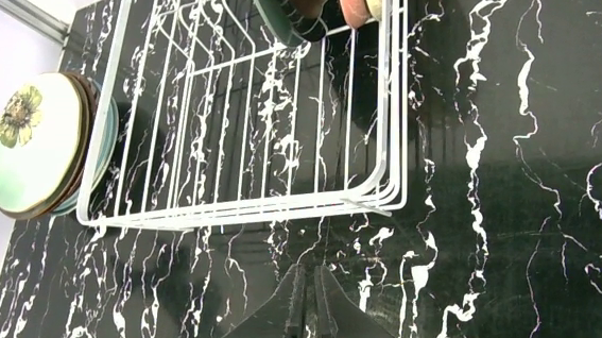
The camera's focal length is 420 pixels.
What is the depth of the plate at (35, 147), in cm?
56.7
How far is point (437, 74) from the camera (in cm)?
37.2
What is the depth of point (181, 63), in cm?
56.6
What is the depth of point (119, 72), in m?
0.638
